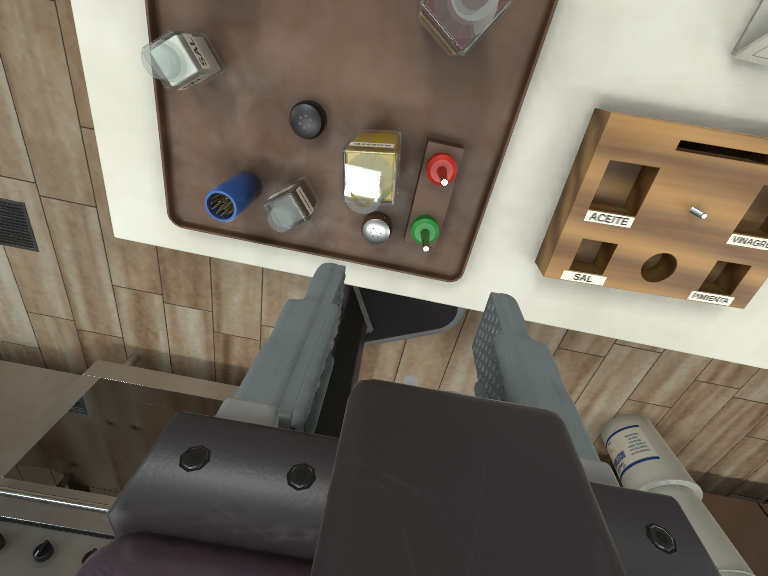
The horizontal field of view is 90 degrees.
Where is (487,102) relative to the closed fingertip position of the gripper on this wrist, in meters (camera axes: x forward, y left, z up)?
(0.183, -0.080, 0.172)

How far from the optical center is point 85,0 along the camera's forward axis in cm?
32.5

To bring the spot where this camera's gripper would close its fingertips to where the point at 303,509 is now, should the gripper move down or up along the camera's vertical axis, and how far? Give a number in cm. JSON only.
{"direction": "down", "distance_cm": 2.6}

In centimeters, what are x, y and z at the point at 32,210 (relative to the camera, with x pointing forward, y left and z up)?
(140.8, 128.4, 28.3)

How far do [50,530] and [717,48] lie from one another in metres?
1.67

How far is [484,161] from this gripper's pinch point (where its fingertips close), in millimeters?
259

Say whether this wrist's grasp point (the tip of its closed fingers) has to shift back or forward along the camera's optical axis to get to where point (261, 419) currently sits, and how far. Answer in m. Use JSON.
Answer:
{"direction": "back", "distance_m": 0.076}

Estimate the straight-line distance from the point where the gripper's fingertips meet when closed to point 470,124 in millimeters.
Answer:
258

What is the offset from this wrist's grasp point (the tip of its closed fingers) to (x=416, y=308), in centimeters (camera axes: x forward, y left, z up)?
(106.3, -9.2, -5.7)

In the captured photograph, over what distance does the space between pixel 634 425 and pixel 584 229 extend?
1.71 m

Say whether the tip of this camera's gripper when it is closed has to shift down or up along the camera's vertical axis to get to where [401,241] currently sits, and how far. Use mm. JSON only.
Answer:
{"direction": "up", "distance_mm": 58}

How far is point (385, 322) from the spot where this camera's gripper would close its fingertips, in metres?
1.10

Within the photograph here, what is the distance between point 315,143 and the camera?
36.8cm

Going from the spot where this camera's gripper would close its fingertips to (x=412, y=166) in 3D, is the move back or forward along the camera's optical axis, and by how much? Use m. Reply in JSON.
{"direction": "forward", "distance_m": 0.216}

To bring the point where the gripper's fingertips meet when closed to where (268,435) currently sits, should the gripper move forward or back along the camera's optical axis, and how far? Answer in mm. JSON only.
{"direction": "back", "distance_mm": 88}

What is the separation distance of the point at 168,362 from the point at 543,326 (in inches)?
64.52

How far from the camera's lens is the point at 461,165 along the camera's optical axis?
370mm

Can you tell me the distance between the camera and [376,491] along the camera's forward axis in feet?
0.13

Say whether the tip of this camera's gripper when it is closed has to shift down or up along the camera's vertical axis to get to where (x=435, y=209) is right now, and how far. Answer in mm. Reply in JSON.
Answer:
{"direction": "up", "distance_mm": 84}

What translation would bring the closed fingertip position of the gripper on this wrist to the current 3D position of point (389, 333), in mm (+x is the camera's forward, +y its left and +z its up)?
(1120, -7, -143)
